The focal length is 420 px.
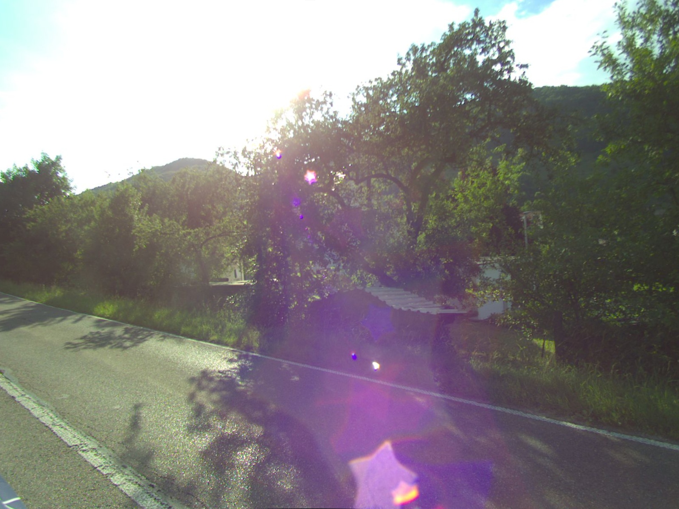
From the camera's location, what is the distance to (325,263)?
9193 millimetres

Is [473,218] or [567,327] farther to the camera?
[473,218]

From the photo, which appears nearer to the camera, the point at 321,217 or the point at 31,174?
the point at 321,217

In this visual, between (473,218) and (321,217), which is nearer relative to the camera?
(321,217)

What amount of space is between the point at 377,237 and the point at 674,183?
18.9 ft

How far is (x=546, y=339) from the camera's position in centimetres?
1326

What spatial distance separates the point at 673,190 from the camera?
17.1 ft

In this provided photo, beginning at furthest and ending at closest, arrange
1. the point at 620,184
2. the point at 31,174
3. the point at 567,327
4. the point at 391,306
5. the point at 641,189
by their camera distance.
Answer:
1. the point at 31,174
2. the point at 391,306
3. the point at 567,327
4. the point at 620,184
5. the point at 641,189

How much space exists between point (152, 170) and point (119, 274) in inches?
364

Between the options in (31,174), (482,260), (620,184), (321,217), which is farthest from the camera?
(31,174)

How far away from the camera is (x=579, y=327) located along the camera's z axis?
256 inches

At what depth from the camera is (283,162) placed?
9.51 metres

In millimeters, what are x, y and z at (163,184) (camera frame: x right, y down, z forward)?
(-10040, -3872, 23484)

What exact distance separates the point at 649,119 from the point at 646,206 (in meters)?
1.12

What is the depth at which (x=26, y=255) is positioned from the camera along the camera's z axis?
23722 millimetres

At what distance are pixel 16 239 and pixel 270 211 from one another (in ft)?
85.5

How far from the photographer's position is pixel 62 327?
9.05m

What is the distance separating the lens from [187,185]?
70.7 ft

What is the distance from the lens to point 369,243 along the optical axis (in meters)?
9.28

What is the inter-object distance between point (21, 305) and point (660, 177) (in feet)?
56.5

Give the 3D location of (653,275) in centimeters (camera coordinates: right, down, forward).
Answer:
(388, 25, 550)

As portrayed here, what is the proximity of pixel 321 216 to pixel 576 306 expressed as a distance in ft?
15.7

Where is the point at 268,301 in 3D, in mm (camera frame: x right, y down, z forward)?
(-1737, 1116, 10277)
